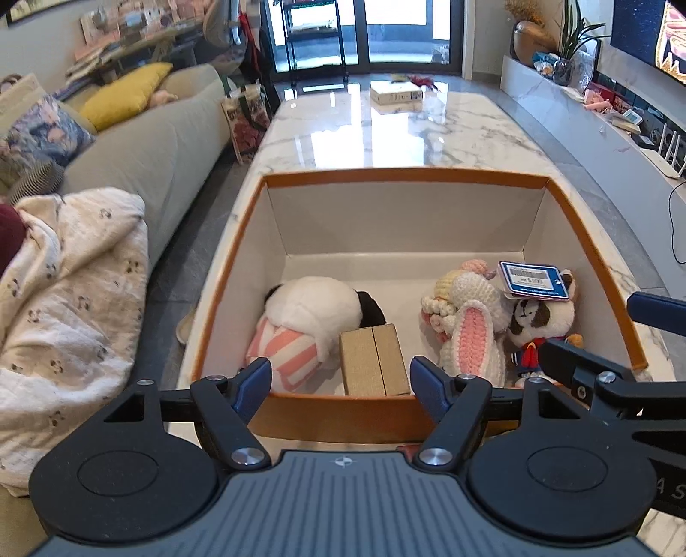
pixel (209, 196) camera depth = 118.0 centimeters
camera range to pixel (488, 83) = 203.1 centimeters
pixel (593, 127) depth from viewpoint = 102.9 centimeters
straight-line distance pixel (363, 19) to pixel (152, 134) = 210.3 centimeters
farther object (pixel (363, 19) | pixel (329, 364)) = pixel (363, 19)
dist pixel (329, 364) to pixel (488, 83) = 275.0 centimeters
